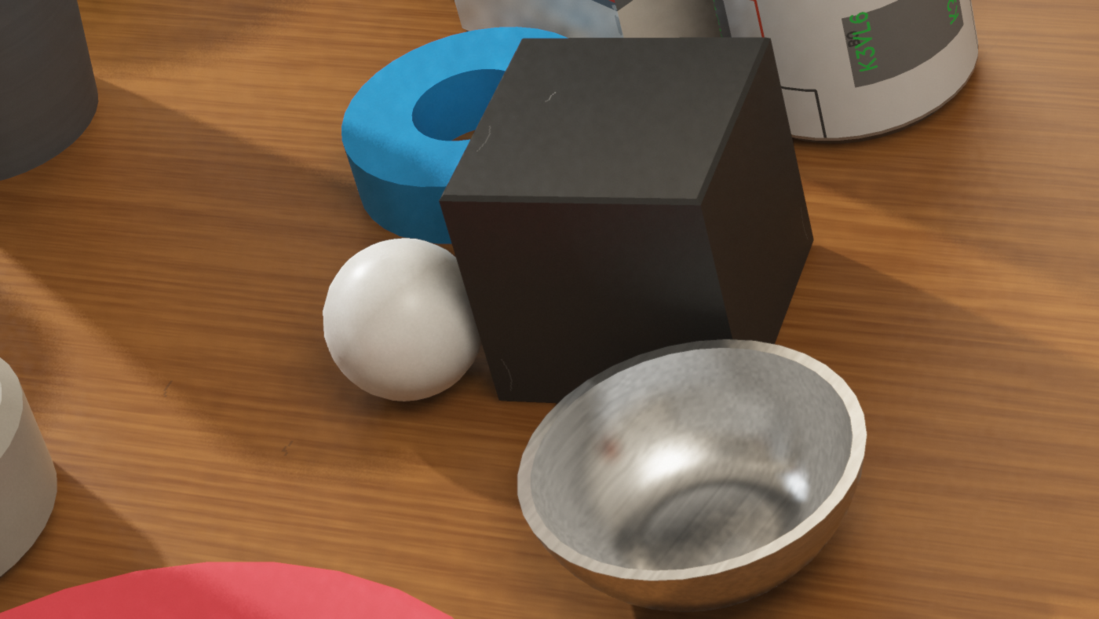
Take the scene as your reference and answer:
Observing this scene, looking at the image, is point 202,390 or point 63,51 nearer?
point 202,390

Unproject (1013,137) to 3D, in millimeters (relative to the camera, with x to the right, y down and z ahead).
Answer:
(119, -44, 836)

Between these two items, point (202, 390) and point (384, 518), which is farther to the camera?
point (202, 390)

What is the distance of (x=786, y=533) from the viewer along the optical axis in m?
0.73

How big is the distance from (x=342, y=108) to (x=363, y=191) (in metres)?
0.06

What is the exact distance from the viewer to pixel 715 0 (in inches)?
33.29

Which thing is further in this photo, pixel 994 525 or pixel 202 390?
pixel 202 390

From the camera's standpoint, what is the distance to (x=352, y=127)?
2.859 ft

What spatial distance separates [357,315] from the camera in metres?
0.78

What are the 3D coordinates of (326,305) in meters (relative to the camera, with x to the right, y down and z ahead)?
(-0.054, -0.001, 0.793)

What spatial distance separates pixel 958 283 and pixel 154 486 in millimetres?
204

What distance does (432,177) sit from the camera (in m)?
0.84

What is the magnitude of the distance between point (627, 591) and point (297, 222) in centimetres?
21.0

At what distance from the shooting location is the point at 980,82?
85.8 centimetres

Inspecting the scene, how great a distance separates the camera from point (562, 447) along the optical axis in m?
0.75

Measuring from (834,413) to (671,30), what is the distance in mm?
176

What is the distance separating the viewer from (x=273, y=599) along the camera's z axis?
0.74 metres
